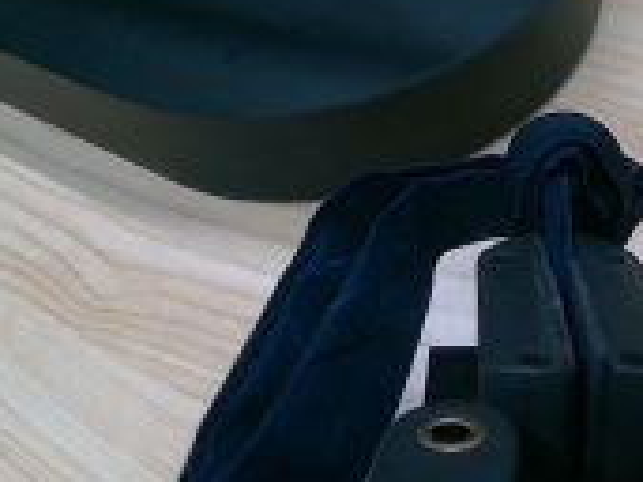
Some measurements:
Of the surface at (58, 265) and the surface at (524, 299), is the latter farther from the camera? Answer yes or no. No.
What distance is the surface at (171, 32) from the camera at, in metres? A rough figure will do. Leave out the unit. 0.26
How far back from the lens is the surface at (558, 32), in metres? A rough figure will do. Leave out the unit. 0.19
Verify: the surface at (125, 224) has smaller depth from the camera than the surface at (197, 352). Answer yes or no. No.
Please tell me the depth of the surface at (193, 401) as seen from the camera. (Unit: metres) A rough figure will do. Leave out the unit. 0.18
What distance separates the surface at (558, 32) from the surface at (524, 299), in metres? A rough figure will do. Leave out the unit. 0.12
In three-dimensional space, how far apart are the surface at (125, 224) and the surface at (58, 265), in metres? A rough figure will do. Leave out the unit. 0.02
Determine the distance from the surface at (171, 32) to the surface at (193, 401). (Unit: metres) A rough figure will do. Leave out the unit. 0.13
